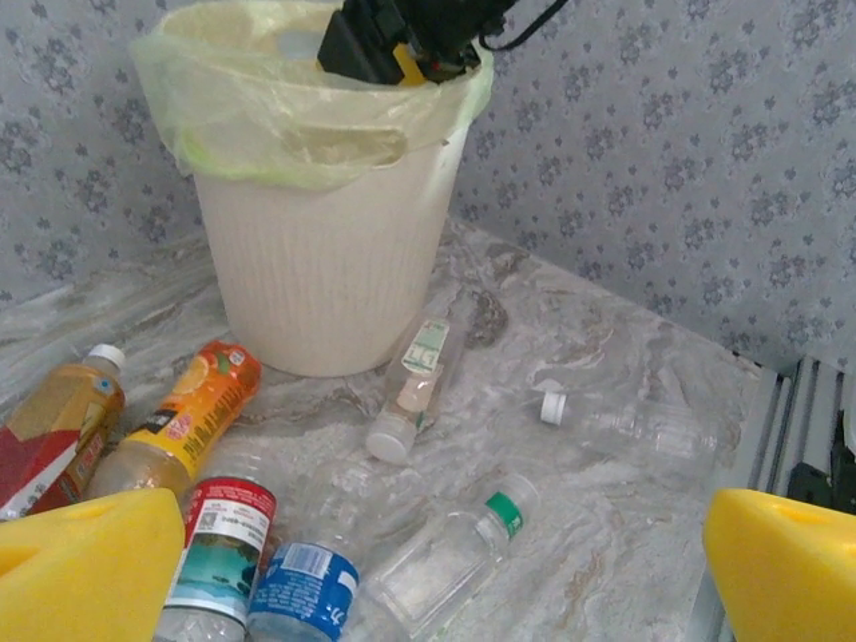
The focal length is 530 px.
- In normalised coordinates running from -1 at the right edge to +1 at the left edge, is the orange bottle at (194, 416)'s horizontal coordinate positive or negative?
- Positive.
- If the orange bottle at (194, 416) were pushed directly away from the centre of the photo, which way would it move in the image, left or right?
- Left.
